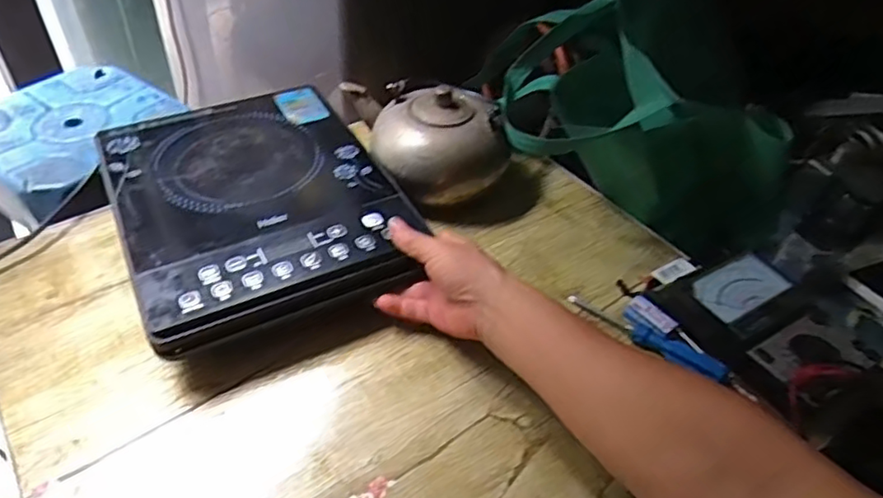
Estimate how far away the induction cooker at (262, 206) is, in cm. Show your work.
Opposite edges: (136, 302), (424, 219)
Physical size parallel to the image plane ≈ 32.7 cm
Size in the image = √((424 − 136)² + (302 − 219)²) = 300 px
Focal length ≈ 620 px
Distance from the camera = focal length × physical size / size in the image = 620 × 32.7 / 300 = 67.6 cm
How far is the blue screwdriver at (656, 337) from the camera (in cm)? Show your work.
Opposite edges: (569, 296), (727, 381)
Physical size parallel to the image plane ≈ 17.7 cm
Size in the image = √((727 − 569)² + (381 − 296)²) = 179 px
Distance from the camera = focal length × physical size / size in the image = 620 × 17.7 / 179 = 61.3 cm
